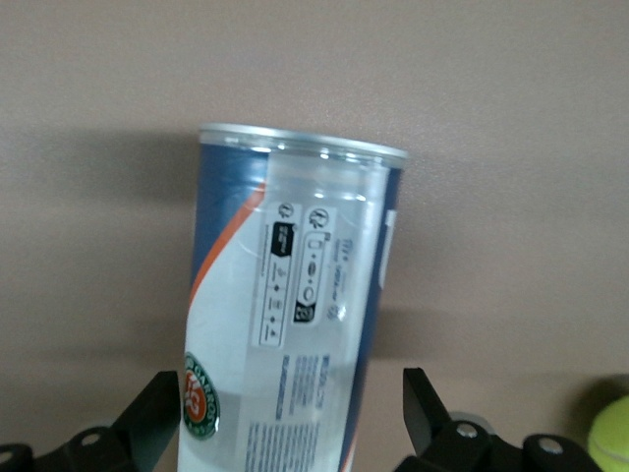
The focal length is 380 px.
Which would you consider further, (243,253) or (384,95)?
(384,95)

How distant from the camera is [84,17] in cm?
15.7

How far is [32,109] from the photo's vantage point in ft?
0.536

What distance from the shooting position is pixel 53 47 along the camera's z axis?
0.159 metres

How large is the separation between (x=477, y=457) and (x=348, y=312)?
0.164ft

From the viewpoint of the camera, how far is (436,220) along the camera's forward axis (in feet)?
0.591

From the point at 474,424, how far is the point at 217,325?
7.8 centimetres

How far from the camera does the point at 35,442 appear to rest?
0.195 meters

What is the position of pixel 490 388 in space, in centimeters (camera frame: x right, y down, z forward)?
(9.2, 8.0, 19.9)

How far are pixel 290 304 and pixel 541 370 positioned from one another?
0.160 m

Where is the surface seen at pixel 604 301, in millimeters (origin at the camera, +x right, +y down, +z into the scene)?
(147, 32, 192)

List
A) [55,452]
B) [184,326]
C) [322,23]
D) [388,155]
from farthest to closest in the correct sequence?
[184,326] > [322,23] > [388,155] > [55,452]

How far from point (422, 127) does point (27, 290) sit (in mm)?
200

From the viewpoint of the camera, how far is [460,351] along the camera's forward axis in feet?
0.637

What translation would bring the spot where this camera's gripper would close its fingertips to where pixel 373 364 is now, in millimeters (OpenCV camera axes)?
(40, 5, 30)

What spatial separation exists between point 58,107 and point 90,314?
0.095 m

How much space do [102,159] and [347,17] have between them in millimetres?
124

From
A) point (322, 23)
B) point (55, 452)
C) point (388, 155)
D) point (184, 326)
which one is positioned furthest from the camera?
point (184, 326)

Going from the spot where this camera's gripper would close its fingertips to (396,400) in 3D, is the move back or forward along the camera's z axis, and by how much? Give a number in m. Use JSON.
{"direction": "forward", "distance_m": 0.035}

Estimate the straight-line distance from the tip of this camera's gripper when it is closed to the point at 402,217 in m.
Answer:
0.087

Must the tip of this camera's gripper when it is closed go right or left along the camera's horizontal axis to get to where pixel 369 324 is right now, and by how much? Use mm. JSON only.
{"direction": "right", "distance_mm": 29}

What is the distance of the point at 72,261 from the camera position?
177 mm

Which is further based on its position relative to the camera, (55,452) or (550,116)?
(550,116)

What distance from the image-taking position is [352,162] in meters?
0.108

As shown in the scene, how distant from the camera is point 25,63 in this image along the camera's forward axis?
0.524 ft

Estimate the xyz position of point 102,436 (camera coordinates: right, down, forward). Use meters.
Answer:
(-0.059, 0.055, 0.105)

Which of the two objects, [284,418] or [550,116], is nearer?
[284,418]
